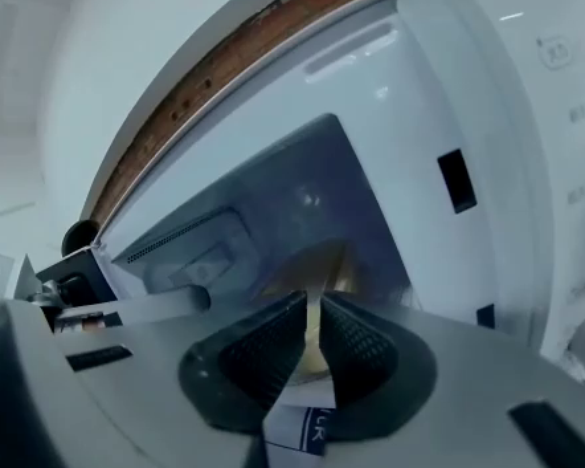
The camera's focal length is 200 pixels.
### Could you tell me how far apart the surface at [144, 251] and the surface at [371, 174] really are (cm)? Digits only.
28.3

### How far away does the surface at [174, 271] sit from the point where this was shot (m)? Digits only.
0.291

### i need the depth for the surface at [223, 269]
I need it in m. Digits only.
0.378

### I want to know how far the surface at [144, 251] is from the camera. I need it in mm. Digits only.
236

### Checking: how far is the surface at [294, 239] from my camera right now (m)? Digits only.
0.419

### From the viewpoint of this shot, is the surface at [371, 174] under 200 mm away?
Yes

